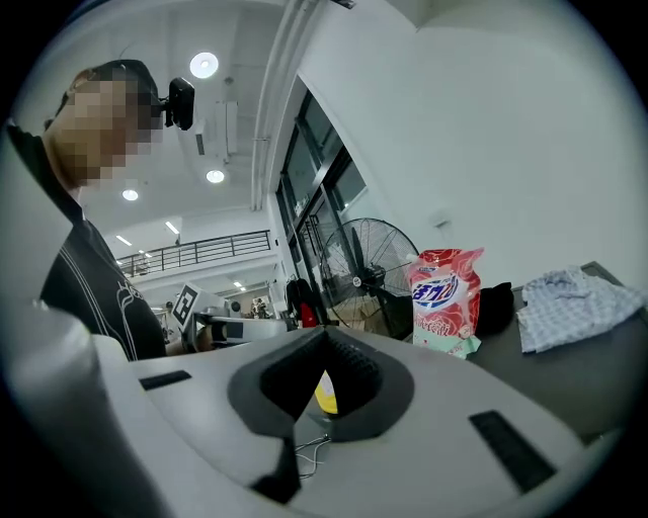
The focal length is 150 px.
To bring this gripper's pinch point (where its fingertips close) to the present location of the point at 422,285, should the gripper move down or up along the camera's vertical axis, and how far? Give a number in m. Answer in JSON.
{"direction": "down", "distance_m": 0.033}

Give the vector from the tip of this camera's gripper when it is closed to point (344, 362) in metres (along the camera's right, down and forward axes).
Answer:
(0.018, 0.014, -0.025)

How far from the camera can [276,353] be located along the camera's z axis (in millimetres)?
68

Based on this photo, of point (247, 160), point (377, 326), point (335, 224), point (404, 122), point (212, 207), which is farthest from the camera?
point (212, 207)

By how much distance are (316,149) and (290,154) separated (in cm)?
155.9

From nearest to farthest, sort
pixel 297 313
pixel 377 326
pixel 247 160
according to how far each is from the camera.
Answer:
pixel 377 326 → pixel 297 313 → pixel 247 160

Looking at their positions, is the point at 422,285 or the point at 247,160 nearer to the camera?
the point at 422,285

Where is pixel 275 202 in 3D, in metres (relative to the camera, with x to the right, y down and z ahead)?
(-1.698, -1.706, 4.846)

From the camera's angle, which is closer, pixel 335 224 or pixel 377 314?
pixel 377 314

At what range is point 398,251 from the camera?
80.6 cm

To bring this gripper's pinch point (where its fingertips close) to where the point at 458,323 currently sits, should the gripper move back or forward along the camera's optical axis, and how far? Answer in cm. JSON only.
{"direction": "forward", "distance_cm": 12.7}

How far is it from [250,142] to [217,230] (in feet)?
10.552

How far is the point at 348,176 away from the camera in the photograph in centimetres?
197.0

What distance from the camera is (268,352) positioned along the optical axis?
0.068m

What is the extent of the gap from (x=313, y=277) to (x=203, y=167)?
170.96 inches

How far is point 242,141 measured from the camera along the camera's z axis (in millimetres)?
3220

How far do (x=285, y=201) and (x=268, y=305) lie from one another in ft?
11.189

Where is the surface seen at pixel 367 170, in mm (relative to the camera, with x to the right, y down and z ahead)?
(323, -665, 1111)

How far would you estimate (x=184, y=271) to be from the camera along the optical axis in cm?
395.3

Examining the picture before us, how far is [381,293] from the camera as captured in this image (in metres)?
0.887

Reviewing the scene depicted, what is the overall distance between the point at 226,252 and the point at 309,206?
12.333 ft

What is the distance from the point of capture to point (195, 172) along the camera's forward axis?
3.229 metres

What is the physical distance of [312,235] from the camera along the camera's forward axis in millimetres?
3043

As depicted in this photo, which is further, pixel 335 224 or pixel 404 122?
pixel 335 224

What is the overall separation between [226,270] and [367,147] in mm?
5282

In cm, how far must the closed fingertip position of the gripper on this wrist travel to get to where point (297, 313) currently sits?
340.7

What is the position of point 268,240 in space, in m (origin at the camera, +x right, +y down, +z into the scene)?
(-2.105, -0.487, 5.359)
